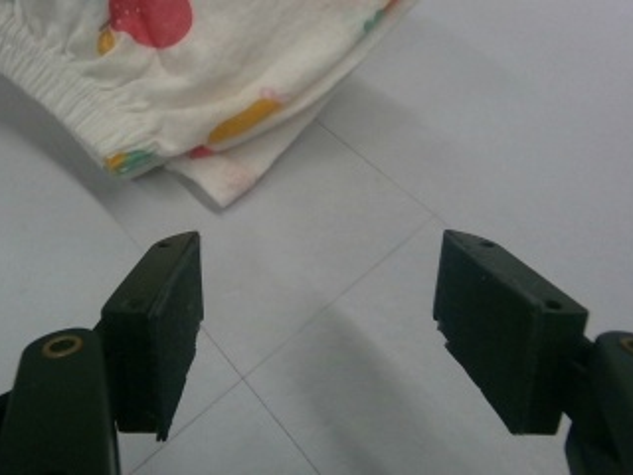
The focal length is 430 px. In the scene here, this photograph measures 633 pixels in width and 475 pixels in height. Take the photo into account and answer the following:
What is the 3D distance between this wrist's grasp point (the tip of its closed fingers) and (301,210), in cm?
5.7

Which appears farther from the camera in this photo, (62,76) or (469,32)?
(469,32)

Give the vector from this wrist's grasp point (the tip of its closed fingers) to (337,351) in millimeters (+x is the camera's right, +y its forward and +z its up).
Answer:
(7, 28, -31)

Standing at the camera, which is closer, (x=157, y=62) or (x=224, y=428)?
(x=224, y=428)

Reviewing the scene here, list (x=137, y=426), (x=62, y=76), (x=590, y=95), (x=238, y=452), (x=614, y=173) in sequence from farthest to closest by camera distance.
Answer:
(x=590, y=95) → (x=614, y=173) → (x=62, y=76) → (x=238, y=452) → (x=137, y=426)

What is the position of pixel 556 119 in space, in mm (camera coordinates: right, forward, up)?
(107, 200, 53)

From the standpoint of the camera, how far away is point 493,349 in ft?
0.27

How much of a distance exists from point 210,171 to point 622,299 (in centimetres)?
15.5

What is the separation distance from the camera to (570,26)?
0.771 ft

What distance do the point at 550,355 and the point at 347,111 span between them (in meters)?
0.15

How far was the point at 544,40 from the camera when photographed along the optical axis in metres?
0.23

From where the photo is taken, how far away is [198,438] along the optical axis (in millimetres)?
125

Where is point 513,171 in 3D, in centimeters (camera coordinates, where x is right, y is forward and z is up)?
(8.0, 18.4, 2.7)

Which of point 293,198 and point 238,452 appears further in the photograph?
point 293,198

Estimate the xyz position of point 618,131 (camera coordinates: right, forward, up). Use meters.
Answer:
(0.132, 0.199, 0.046)

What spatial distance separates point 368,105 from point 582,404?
0.15 metres

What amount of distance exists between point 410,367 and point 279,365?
4.2cm

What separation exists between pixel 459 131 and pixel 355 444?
0.444 ft

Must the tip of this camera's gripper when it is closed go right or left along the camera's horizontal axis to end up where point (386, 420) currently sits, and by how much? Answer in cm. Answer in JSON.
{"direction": "right", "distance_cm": 2.2}

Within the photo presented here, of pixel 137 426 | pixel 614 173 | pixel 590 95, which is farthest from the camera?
pixel 590 95

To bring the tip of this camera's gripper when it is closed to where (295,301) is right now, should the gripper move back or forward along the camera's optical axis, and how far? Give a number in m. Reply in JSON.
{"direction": "forward", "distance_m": 0.036}

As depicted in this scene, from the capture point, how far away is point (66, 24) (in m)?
0.15

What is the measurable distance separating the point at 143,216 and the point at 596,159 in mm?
187

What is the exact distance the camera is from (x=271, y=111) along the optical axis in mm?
157

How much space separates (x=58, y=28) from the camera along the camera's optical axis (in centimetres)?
15.5

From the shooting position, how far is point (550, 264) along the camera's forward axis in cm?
16.2

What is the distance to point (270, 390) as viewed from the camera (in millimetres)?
133
